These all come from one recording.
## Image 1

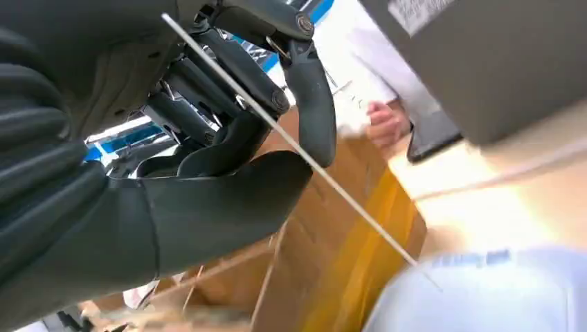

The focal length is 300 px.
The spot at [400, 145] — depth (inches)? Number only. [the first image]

17

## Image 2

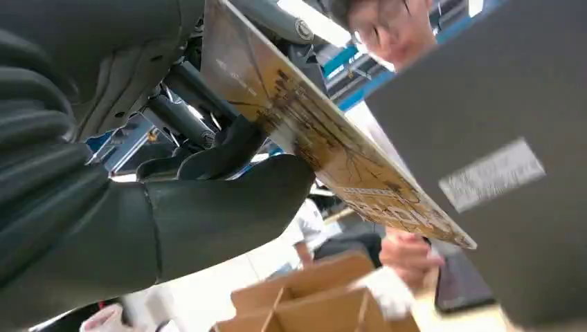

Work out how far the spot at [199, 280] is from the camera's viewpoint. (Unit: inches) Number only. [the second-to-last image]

8

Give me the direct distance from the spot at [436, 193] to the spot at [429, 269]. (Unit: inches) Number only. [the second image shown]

9

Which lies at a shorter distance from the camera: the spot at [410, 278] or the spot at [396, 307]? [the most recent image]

spot at [396, 307]

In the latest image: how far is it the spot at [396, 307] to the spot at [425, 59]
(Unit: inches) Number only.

7

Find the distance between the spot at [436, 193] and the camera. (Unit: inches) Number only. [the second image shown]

9

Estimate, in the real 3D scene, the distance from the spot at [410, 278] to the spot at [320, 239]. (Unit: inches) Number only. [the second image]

43

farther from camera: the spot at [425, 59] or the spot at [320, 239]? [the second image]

spot at [320, 239]

